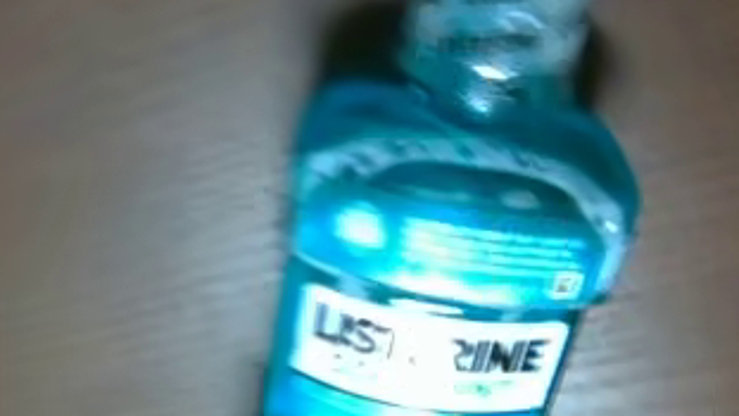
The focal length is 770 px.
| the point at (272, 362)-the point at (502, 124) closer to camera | The point at (502, 124). |
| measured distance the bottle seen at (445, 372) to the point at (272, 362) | 1.8 in. |
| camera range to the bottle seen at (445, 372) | 6.6 in. |
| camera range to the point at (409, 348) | 6.5 in. |
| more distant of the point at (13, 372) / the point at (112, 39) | The point at (13, 372). |
